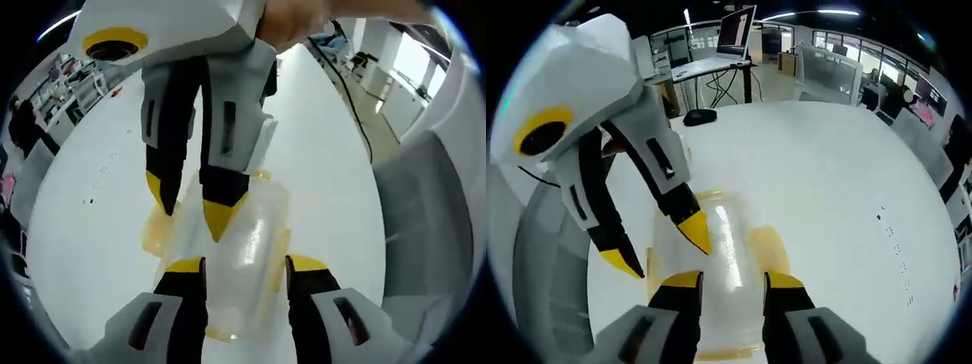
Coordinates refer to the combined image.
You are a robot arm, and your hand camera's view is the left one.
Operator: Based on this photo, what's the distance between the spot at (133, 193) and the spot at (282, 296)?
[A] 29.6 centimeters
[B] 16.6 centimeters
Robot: A
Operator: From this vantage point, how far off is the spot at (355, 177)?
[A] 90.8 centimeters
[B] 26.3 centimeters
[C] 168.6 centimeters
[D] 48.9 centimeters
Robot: B
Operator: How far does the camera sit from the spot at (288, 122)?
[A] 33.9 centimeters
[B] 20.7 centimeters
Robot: A
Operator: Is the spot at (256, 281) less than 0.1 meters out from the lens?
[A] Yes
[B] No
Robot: B
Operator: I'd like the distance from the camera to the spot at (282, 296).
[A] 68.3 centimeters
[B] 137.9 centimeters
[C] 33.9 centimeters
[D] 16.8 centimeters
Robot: D
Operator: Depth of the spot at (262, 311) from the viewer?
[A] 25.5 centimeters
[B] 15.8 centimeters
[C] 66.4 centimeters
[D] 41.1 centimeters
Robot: B
